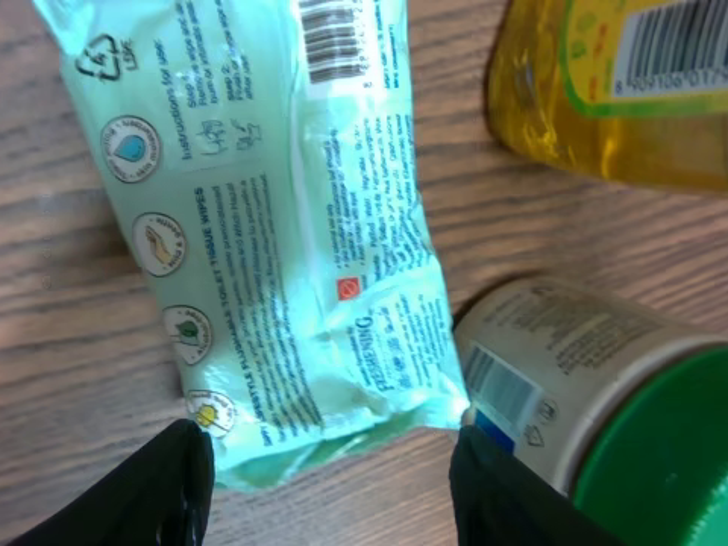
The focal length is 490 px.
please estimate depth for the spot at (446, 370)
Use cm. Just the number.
12
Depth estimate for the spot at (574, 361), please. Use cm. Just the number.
12
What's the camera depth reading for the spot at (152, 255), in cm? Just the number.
9
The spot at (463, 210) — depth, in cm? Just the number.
15
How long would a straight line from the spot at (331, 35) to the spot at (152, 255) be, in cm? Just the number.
6
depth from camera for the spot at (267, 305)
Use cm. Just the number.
10
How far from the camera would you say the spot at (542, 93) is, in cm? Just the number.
13
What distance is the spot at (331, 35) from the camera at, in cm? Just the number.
10
